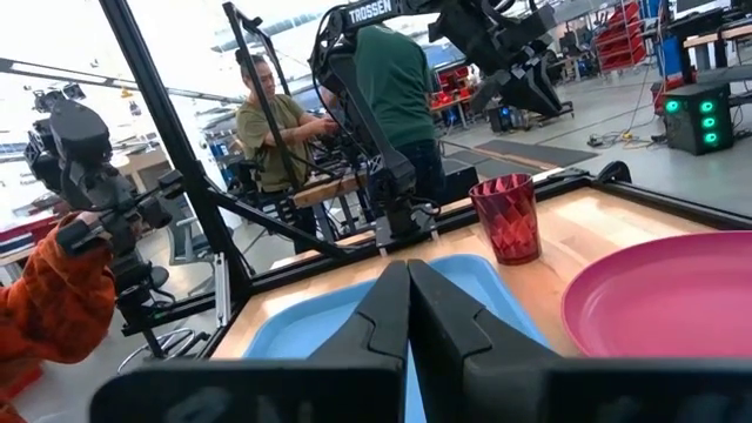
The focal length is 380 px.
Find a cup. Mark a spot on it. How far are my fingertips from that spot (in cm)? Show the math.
Where the fingertips would meet: pixel (411, 273), depth ≈ 10.9 cm
Cup: pixel (502, 195), depth ≈ 51.2 cm
Forward = object depth - fingertip depth = 51.2 - 10.9 = 40.3 cm
Right of the fingertips ≈ 16.2 cm
Down from the fingertips ≈ -3.6 cm
Distance = sqrt(forward^2 + right^2 + down^2) = sqrt(40.3^2 + 16.2^2 + (-3.6)^2) = 43.6 cm
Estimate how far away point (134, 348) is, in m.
2.888
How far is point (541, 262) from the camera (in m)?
0.526
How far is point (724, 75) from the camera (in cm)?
278.7
